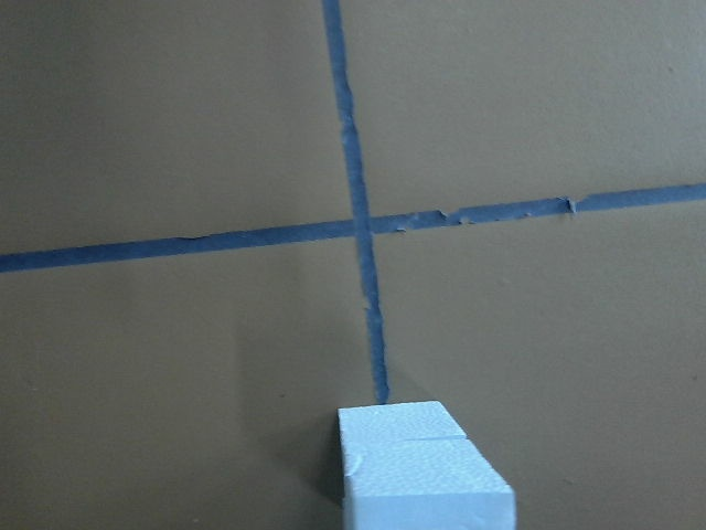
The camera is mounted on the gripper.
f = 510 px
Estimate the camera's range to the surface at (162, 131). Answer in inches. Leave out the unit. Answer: 11.5
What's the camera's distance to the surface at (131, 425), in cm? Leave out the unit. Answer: 29.1
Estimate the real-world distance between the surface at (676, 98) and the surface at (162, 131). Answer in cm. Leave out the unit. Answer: 30.8
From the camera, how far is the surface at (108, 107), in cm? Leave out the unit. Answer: 28.9
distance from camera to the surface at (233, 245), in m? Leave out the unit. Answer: 0.294
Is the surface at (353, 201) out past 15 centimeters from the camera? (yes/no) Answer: yes
